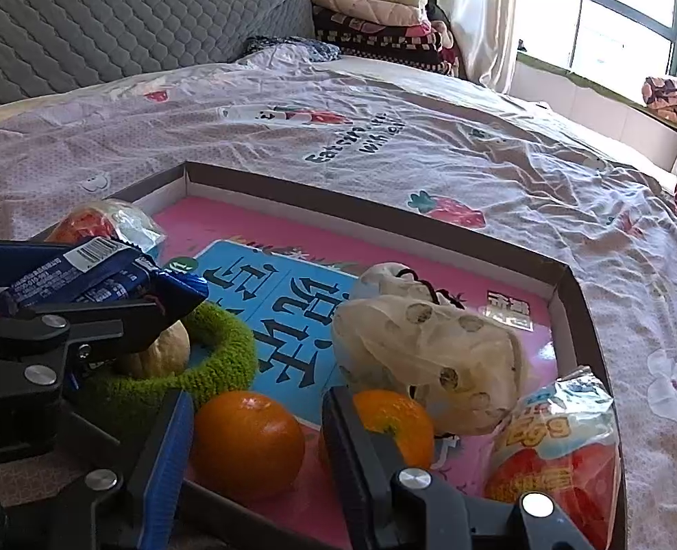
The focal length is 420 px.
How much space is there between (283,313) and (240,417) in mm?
97

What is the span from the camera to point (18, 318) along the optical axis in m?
0.09

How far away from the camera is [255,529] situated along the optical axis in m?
0.10

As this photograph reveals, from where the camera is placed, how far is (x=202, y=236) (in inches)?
10.72

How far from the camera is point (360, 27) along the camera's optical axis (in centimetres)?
160.9

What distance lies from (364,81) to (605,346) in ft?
2.49

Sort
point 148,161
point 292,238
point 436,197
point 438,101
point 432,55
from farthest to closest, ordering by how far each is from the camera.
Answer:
point 432,55 > point 438,101 > point 436,197 > point 148,161 > point 292,238

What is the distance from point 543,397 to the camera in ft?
0.42

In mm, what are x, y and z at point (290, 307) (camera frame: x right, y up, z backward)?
(-25, -17, -222)

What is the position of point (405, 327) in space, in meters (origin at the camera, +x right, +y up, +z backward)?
(0.024, -0.018, -0.144)

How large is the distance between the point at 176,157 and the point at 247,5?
1.09m

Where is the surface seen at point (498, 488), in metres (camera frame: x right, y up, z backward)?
(0.052, -0.063, -0.111)

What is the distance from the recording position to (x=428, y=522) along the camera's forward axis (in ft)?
0.21

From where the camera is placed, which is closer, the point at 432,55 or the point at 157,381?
the point at 157,381

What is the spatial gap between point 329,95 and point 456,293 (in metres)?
0.54

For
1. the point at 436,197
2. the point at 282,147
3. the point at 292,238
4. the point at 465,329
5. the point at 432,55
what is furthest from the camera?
the point at 432,55

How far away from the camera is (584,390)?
125 millimetres

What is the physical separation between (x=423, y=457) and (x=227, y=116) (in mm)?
479

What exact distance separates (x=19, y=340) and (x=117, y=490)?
0.143 feet

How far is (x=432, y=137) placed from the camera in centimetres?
56.0

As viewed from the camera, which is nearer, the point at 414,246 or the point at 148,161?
the point at 414,246

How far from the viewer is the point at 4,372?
2.42 inches

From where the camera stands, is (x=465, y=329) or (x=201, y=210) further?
(x=201, y=210)
